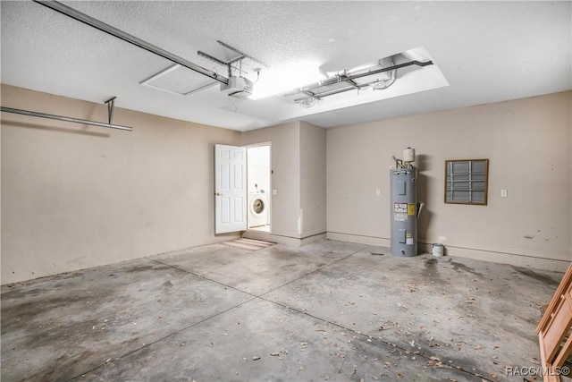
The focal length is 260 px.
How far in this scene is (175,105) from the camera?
14.1ft

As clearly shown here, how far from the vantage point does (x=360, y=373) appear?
5.62ft

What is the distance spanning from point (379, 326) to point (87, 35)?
3.72 m

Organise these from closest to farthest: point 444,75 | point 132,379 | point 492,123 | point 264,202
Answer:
point 132,379 < point 444,75 < point 492,123 < point 264,202

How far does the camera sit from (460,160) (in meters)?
4.39

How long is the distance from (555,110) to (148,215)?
22.0ft

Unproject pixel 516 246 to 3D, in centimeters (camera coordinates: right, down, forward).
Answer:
(356, 86, 397)

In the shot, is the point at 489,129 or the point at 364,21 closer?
the point at 364,21

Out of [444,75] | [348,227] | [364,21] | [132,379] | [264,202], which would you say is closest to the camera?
[132,379]

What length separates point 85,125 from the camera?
4043mm

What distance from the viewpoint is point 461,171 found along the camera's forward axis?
440 cm

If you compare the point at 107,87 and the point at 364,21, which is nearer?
the point at 364,21

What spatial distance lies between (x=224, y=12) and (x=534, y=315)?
3.88 metres

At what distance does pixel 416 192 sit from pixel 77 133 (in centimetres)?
561

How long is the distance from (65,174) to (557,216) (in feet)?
23.7

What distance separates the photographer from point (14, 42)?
241 cm

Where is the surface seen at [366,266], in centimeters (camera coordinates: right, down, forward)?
(126, 117, 400)

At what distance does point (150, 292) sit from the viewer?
122 inches

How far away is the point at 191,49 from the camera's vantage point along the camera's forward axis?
2609mm

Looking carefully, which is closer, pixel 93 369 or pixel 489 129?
pixel 93 369

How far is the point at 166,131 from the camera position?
16.5ft

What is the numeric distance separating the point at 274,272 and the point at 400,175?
8.97 feet

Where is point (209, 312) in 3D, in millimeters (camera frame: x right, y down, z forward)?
(-765, 1217, 2566)
